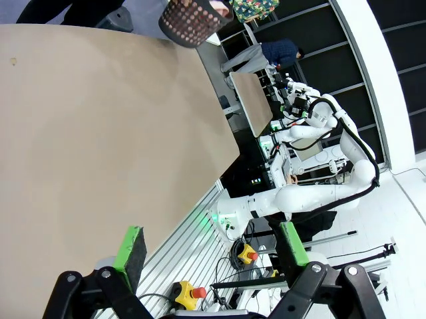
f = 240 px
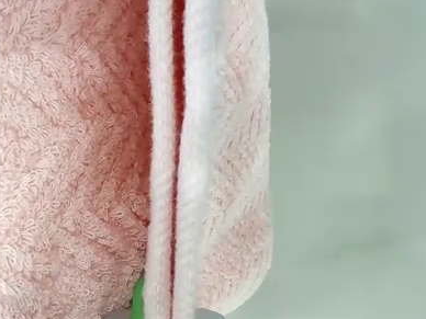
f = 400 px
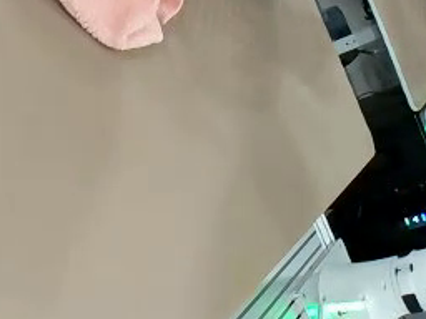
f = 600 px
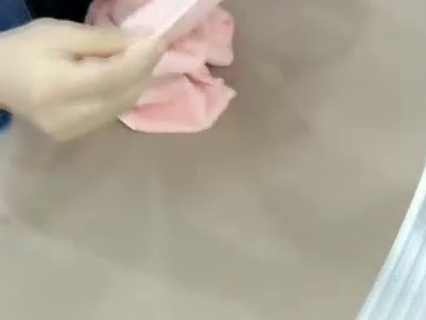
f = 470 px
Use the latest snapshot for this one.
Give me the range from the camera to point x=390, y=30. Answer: Somewhere near 791mm.
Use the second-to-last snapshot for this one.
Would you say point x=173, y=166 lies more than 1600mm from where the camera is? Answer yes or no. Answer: No
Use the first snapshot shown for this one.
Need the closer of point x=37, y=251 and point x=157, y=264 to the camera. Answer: Point x=37, y=251 is closer.
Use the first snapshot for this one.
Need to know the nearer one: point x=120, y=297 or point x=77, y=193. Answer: Looks like point x=120, y=297.
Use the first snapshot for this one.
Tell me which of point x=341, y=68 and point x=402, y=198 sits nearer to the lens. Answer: Point x=402, y=198 is nearer the lens.
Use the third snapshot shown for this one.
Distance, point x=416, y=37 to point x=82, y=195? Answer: Roughly 1941mm in a straight line.
